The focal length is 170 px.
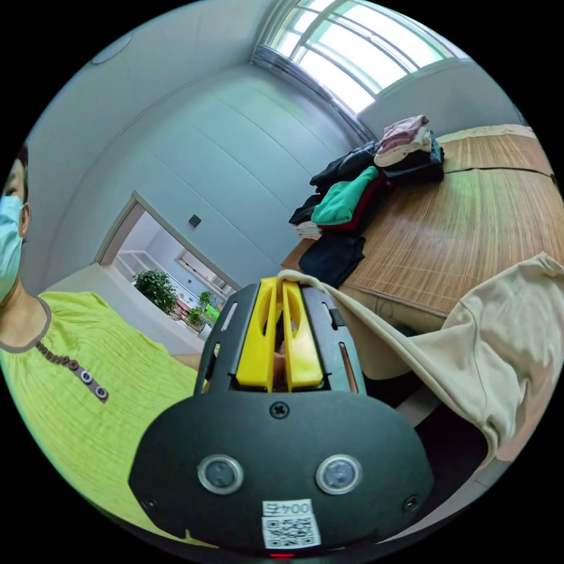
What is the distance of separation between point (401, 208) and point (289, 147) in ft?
5.685

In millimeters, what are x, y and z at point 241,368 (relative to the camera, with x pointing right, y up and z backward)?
(-16, -34, -63)

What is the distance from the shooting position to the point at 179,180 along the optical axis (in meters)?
1.368

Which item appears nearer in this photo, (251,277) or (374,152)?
(374,152)

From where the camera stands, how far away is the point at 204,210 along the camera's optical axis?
152.1 centimetres

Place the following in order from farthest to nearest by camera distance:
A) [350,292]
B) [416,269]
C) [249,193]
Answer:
[249,193], [350,292], [416,269]

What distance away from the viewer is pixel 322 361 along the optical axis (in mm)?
64

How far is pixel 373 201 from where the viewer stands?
2.209ft

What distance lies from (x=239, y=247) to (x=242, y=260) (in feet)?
0.464

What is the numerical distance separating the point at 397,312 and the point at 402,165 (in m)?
0.733

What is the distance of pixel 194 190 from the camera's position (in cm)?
144.1

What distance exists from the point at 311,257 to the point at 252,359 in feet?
2.513

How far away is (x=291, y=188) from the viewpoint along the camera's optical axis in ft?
5.549

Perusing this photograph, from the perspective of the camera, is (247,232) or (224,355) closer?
(224,355)

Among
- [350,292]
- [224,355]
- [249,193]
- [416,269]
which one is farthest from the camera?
[249,193]

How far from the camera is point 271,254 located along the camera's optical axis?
70.25 inches

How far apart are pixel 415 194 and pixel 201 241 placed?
1.786 metres

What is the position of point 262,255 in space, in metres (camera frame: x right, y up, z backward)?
(-0.184, 0.328, -1.766)

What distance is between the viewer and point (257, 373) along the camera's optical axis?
0.061 m

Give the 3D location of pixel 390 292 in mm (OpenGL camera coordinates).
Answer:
(299, -18, -383)

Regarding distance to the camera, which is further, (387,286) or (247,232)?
(247,232)

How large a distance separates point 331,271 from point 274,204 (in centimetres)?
137.7

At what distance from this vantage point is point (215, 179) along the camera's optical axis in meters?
1.473
